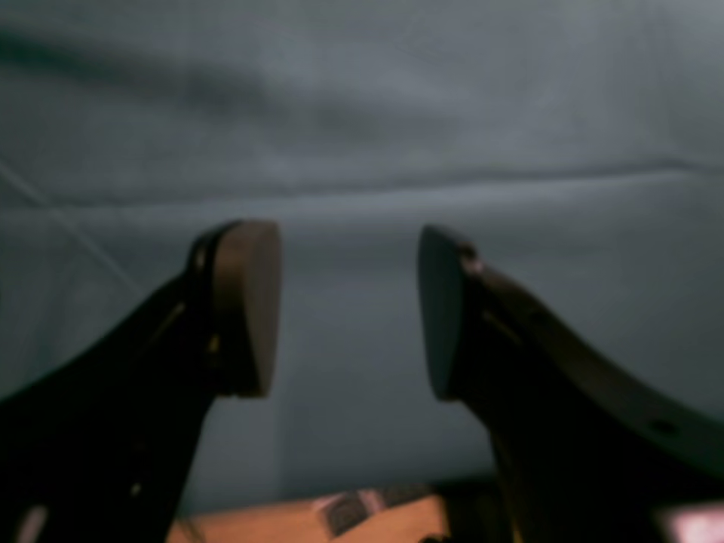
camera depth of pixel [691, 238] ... 28 centimeters
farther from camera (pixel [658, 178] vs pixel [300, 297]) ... pixel [658, 178]
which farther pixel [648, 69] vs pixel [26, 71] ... pixel [648, 69]
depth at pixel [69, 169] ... 22 centimeters
